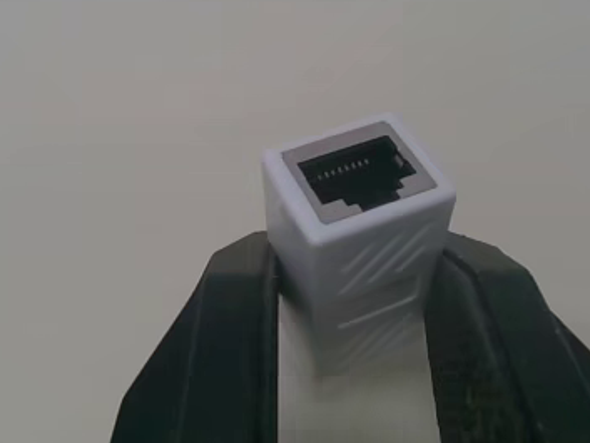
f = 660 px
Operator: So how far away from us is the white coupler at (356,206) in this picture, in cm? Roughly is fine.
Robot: ~8 centimeters
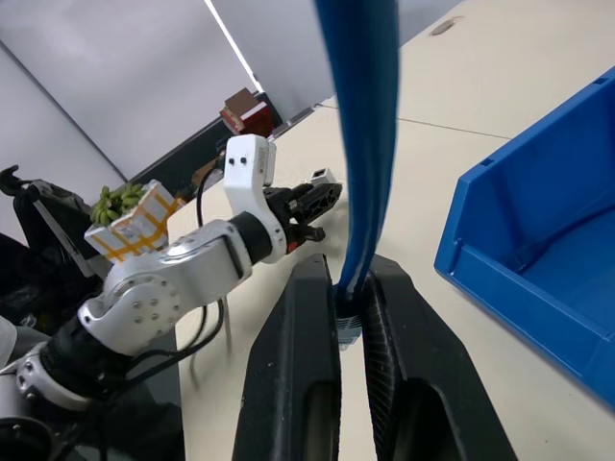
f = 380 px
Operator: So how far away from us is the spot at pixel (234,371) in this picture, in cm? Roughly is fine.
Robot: ~32 centimeters
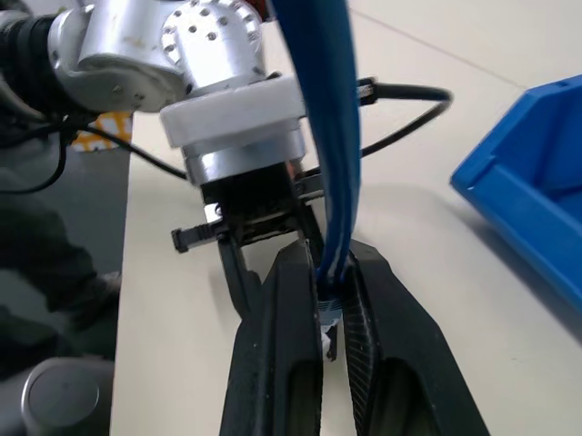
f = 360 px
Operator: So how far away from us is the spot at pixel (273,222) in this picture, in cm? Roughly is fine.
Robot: ~18 centimeters
